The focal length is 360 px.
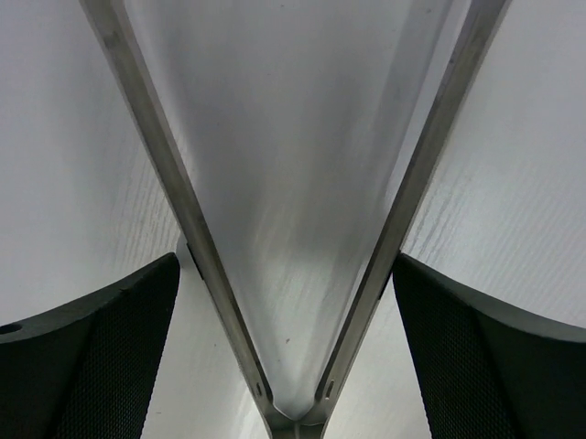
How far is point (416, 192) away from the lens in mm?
139

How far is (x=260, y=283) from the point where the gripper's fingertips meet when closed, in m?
0.015

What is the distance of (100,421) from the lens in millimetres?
89

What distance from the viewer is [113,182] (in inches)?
5.41

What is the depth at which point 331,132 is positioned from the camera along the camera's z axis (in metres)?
0.131

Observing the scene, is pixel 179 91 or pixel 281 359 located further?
pixel 281 359

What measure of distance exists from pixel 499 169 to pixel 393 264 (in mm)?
55

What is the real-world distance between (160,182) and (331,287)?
8.2 centimetres

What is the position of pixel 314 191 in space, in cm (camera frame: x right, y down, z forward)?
(0.8, -1.2, 13.9)

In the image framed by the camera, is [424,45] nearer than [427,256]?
Yes

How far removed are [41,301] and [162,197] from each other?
0.078 metres

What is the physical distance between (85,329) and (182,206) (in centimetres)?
6.7

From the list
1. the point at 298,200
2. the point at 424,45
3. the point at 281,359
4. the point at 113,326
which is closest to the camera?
the point at 113,326

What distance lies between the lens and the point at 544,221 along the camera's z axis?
0.144 meters

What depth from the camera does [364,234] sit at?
14.6 cm

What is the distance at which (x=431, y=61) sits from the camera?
0.122 metres

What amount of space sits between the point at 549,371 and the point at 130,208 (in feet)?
0.456

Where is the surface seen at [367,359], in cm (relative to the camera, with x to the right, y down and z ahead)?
(3.5, 6.6, 17.2)

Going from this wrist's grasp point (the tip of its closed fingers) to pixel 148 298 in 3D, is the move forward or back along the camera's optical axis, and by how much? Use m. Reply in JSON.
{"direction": "back", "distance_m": 0.032}

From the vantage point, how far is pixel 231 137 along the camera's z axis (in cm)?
13.1

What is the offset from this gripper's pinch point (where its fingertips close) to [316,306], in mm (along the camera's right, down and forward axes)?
(13, 20, 10)

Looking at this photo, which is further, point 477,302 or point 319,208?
point 319,208

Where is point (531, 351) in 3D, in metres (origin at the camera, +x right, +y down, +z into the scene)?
(0.045, 0.025, 0.067)

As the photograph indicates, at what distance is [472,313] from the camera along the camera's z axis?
8.9 centimetres

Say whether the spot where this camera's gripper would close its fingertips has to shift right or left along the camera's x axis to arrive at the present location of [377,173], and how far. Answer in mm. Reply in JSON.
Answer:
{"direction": "right", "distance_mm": 35}

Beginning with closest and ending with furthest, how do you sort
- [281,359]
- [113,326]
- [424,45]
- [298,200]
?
[113,326]
[424,45]
[298,200]
[281,359]

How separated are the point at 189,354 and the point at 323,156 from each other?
0.112 m
